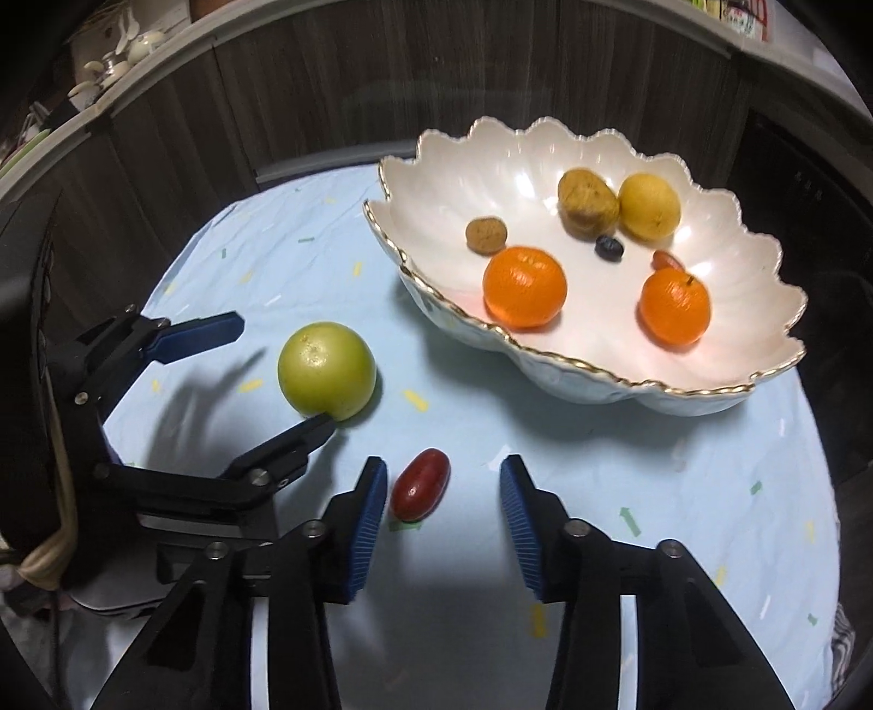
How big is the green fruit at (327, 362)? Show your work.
Actual span: about 4.0 cm
Endpoints: (321, 412), (333, 322)
Span in the image = sqrt((333 - 321)^2 + (412 - 322)^2) = 91 px
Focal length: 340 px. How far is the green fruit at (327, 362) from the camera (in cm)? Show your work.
Depth = focal length * actual span / span in the image = 340 * 4.0 / 91 = 14.9 cm
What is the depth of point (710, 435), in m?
0.14
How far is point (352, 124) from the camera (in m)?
0.46
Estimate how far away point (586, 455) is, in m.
0.15
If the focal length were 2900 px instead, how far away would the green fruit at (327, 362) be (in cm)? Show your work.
Depth = focal length * actual span / span in the image = 2900 * 4.0 / 91 = 127.5 cm
